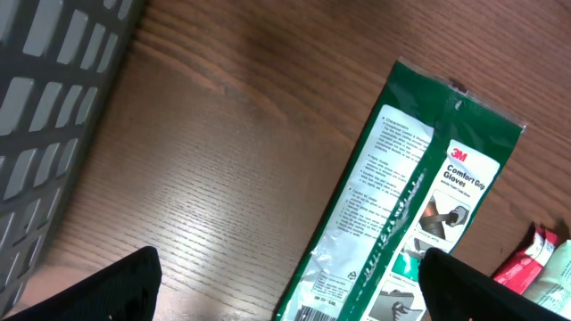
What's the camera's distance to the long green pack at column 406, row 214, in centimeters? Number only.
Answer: 26
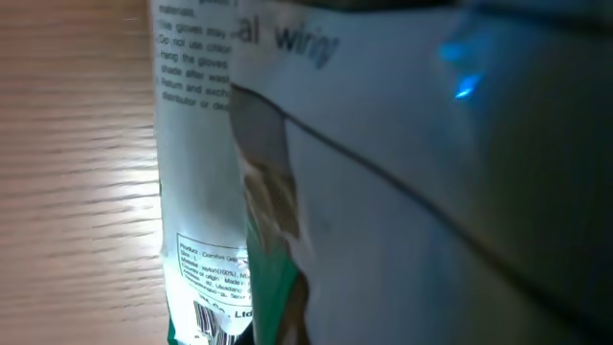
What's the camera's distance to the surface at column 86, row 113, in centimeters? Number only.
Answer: 10
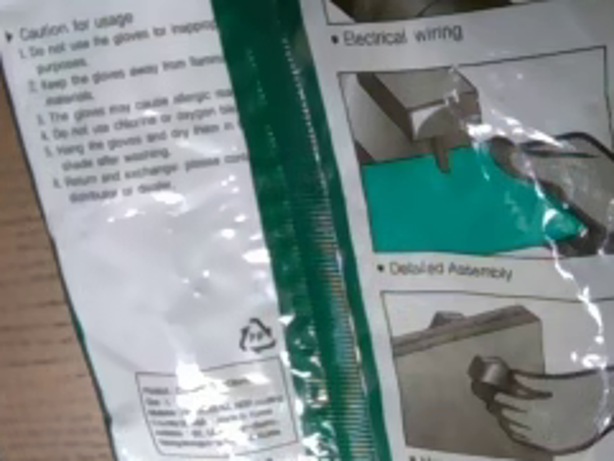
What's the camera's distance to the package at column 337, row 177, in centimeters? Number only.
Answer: 17
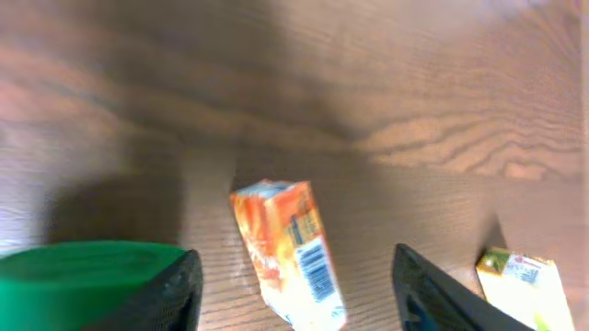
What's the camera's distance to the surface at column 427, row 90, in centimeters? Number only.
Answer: 27
